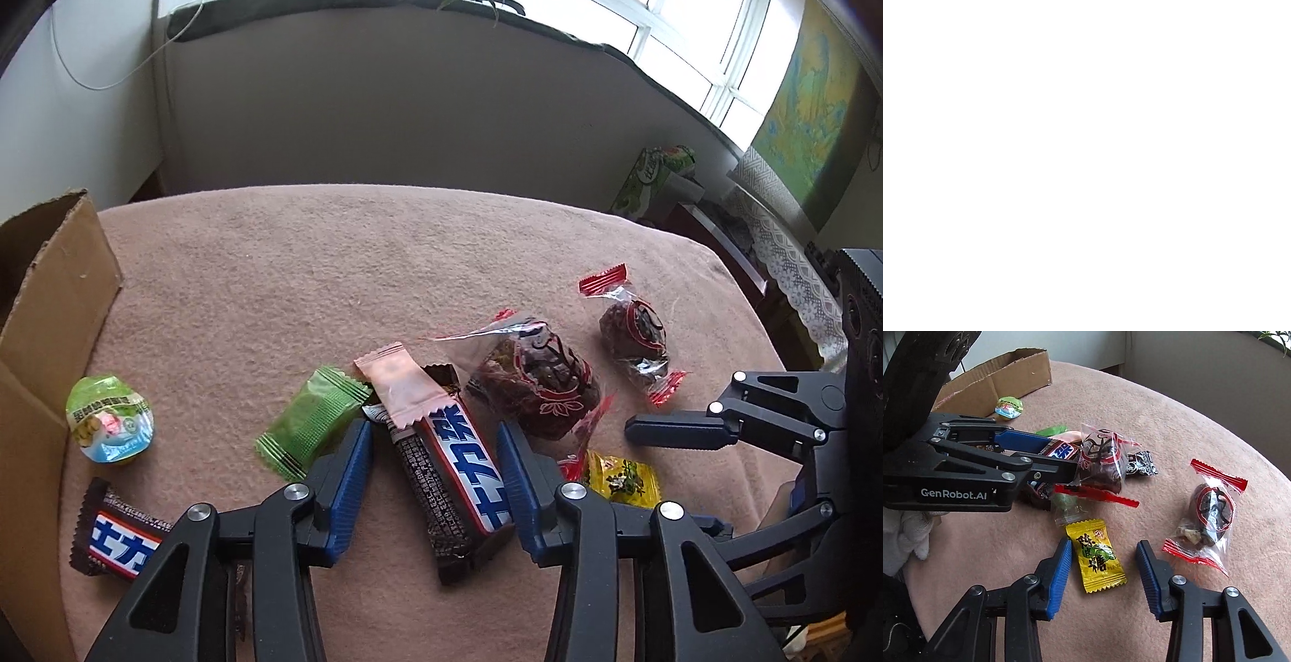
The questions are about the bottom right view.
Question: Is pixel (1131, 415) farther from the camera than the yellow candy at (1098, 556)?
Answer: Yes

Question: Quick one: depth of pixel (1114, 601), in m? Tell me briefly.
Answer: Estimated at 0.102m.

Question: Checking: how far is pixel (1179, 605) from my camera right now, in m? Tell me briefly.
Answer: Roughly 0.059m.

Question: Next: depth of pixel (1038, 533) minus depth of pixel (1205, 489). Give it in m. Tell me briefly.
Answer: Around 0.023m deeper.

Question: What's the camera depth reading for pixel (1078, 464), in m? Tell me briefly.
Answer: Somewhere near 0.124m.

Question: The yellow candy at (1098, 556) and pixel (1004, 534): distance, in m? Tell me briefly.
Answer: roughly 0.075m

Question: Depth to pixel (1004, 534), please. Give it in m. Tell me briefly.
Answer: About 0.133m.

